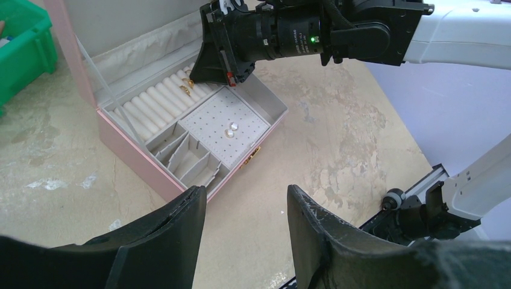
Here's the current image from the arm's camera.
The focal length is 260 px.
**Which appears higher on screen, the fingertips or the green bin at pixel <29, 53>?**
the green bin at pixel <29, 53>

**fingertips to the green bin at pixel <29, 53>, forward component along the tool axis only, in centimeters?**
21.5

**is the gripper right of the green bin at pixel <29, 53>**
yes

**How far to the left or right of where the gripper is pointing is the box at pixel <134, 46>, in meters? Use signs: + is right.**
-0.143

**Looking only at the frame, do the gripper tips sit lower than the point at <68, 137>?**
yes

